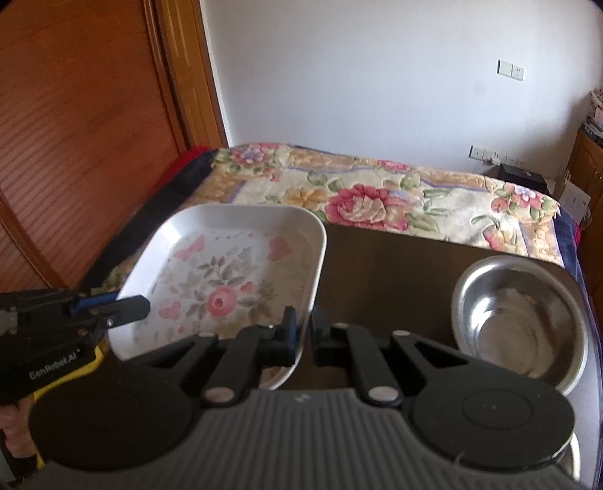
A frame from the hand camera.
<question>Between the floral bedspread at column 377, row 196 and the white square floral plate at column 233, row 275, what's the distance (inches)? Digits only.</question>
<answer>30.0</answer>
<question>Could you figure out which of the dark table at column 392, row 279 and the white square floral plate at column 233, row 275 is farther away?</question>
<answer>dark table</answer>
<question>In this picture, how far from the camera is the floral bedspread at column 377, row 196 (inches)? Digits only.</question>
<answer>33.6</answer>
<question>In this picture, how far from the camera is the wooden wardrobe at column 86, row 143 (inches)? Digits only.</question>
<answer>21.8</answer>
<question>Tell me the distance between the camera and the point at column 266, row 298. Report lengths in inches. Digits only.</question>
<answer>6.0</answer>
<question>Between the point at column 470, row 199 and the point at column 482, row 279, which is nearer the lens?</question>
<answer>point at column 482, row 279</answer>
